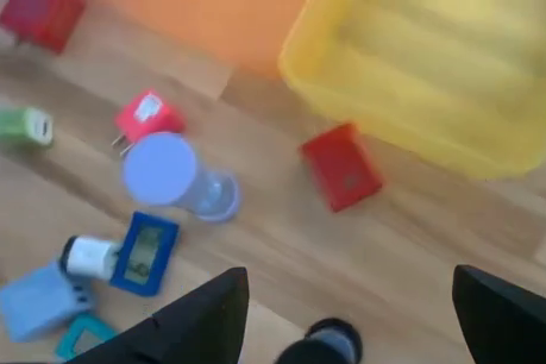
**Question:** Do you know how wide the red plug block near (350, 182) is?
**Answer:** Probably around 40 millimetres.

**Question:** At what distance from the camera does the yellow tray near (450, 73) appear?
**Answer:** Its depth is about 319 millimetres.

